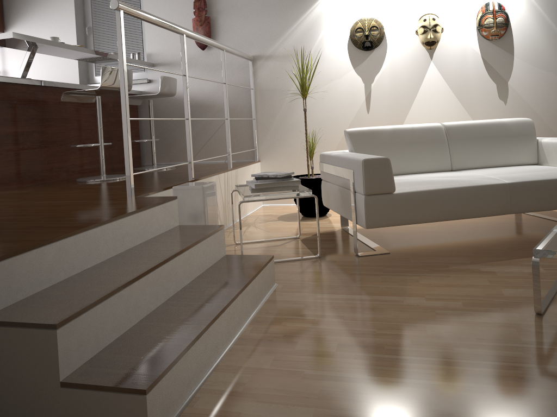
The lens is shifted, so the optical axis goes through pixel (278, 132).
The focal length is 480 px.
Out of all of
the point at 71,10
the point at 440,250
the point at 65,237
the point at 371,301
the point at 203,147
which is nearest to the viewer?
the point at 65,237

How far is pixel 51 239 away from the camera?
1.58 m

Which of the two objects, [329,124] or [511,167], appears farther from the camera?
[329,124]

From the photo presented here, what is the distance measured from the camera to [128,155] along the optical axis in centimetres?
253

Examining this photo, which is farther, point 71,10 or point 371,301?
point 71,10

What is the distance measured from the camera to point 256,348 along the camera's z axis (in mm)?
1688

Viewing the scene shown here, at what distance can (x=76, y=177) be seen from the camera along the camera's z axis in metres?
3.96

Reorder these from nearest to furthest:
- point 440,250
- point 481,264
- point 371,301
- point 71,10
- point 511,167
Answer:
1. point 371,301
2. point 481,264
3. point 440,250
4. point 511,167
5. point 71,10

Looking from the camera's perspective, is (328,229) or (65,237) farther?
(328,229)

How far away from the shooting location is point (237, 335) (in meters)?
1.78

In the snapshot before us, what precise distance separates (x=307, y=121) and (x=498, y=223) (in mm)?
1930

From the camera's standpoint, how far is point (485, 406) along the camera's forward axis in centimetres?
127

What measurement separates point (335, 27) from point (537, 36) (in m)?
1.74

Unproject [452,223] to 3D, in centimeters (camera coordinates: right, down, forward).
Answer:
(127, 66, 347)

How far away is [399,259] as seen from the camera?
8.73ft

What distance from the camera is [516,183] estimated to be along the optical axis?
2785mm

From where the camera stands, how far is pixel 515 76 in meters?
4.14

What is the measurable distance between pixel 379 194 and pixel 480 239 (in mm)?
842

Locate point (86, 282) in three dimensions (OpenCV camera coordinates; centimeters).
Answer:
(-64, 50, 159)

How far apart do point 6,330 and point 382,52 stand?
3787 millimetres

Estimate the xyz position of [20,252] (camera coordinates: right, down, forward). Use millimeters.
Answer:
(-787, 366, 1452)

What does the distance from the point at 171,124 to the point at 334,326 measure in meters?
3.52

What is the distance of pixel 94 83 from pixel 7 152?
7.17 feet
